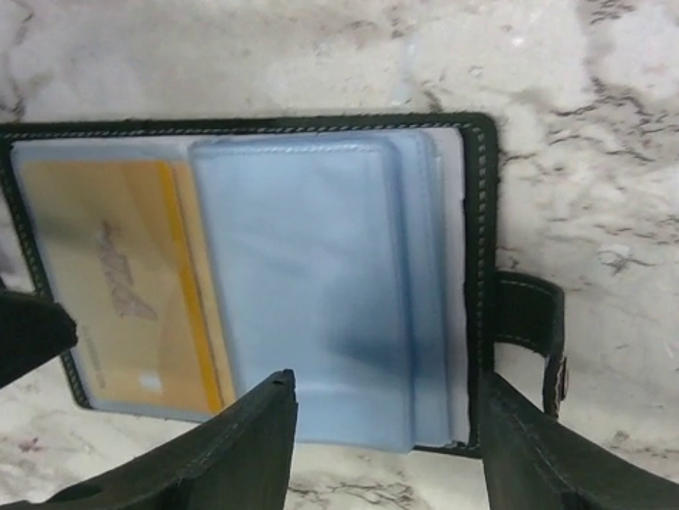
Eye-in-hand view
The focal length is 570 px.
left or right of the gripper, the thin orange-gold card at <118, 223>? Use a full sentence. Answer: In the photo, the thin orange-gold card at <118, 223> is found to the left of the gripper.
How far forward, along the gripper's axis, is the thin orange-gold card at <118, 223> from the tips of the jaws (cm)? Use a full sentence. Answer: The forward distance from the fingertips along the tool axis to the thin orange-gold card at <118, 223> is 4.9 cm.
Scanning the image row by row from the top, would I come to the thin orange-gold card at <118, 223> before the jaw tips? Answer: Yes.
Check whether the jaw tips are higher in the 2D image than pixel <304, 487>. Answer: Yes.
